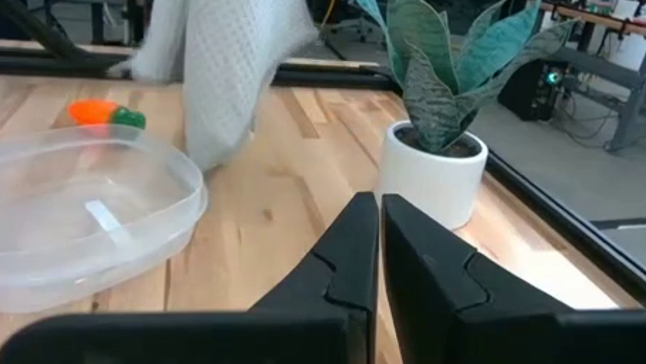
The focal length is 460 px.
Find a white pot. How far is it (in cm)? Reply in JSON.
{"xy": [435, 179], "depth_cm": 41.4}
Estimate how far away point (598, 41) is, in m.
3.60
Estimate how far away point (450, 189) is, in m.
0.42
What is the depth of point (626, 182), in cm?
254.3
